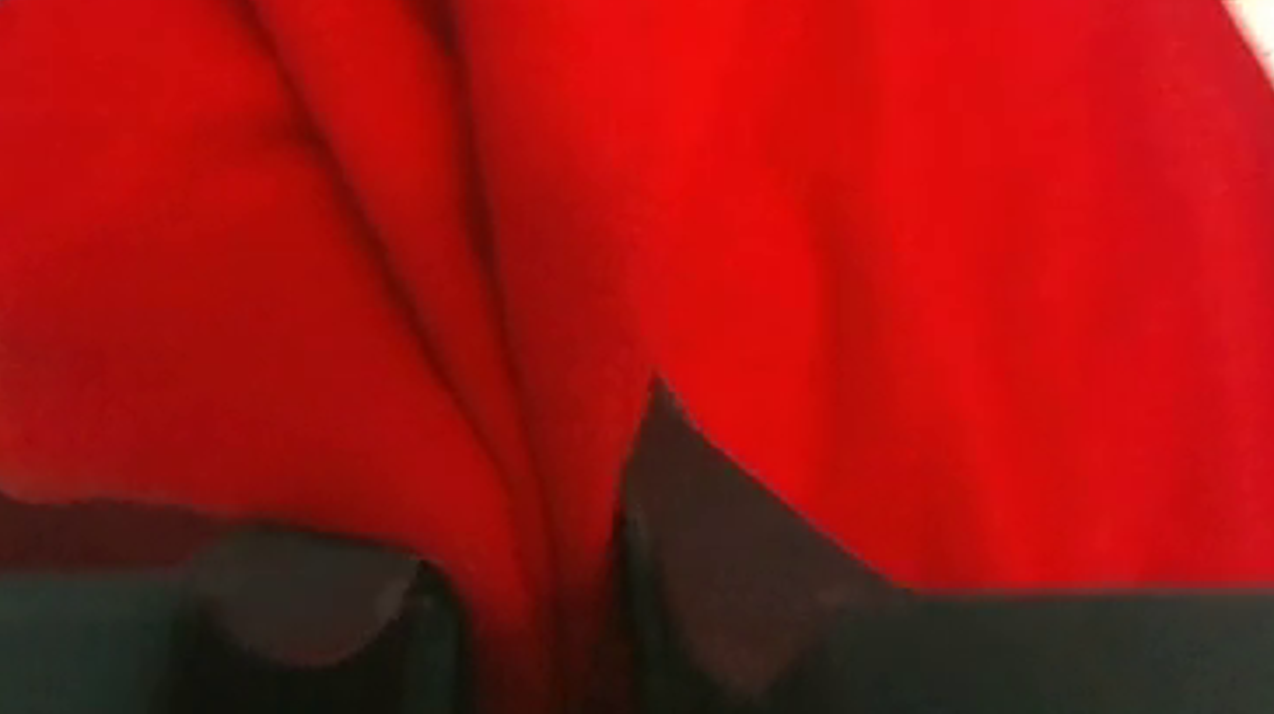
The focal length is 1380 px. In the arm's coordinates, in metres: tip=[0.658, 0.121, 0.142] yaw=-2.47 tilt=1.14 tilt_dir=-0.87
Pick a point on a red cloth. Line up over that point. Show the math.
Red cloth: pixel (999, 211)
Spot straight below the gripper: (581, 437)
Error right in the image ≈ 0.070 m
Error up in the image ≈ 0.034 m
Image right, in the arm's axes = (cos(yaw), sin(yaw)) = (cos(-2.47), sin(-2.47)) = (-0.783, -0.622)
Image up, in the arm's axes = (-sin(yaw), cos(yaw)) = (0.622, -0.783)
Move = error right * image right + error up * image up = 0.070 * (-0.783, -0.622) + 0.034 * (0.622, -0.783) = (-0.034, -0.070) m
New position = tip + move = (0.658, 0.121) + (-0.034, -0.070) = (0.624, 0.051) m
Distance to move = sqrt((-0.034)^2 + (-0.070)^2) = 0.078 m
Lined up before the move (within 0.02 m)? 0.078 >= 0.02, so no
